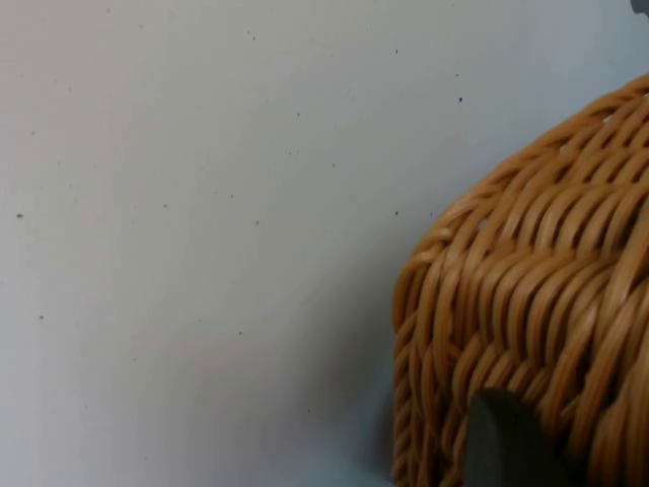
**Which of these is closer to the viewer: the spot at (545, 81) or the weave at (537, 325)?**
the weave at (537, 325)

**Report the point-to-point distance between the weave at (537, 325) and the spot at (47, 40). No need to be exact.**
13 centimetres

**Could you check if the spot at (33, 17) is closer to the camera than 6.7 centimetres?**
no

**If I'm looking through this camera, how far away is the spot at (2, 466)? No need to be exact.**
17 centimetres

